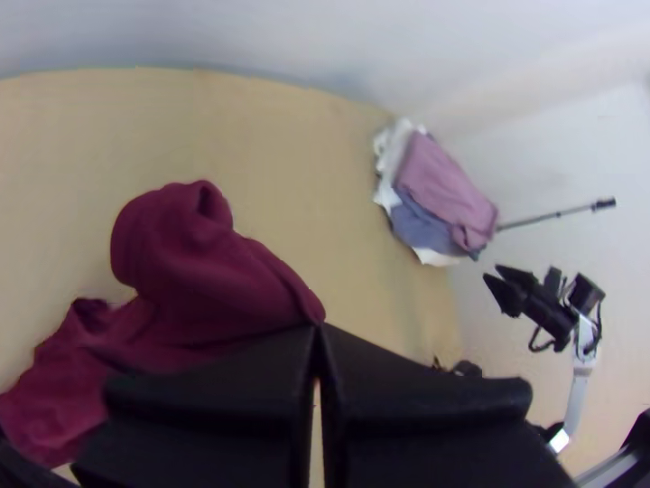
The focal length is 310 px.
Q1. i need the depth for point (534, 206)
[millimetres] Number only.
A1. 1548

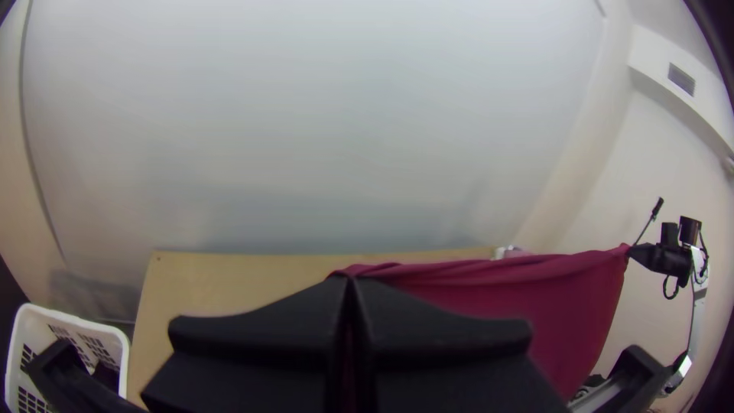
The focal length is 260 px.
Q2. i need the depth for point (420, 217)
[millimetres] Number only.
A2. 779

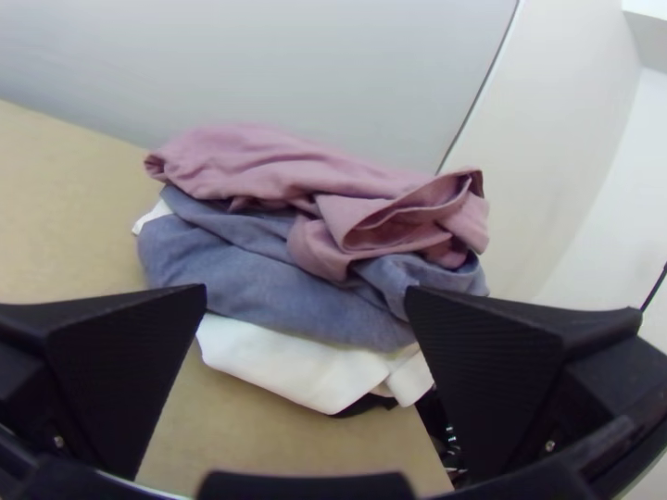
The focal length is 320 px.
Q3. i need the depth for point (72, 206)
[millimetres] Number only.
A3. 250

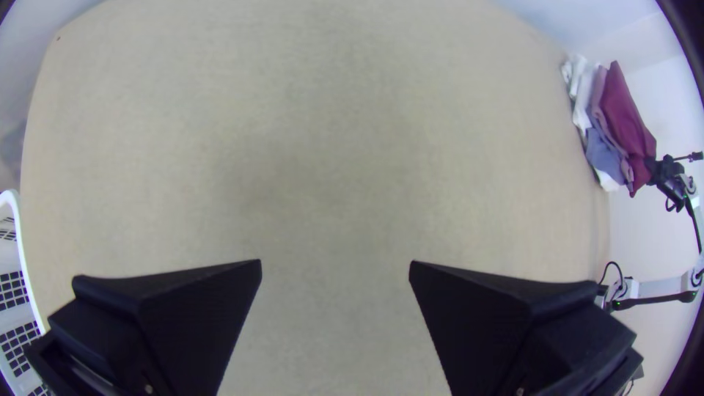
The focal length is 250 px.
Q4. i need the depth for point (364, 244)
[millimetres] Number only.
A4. 203

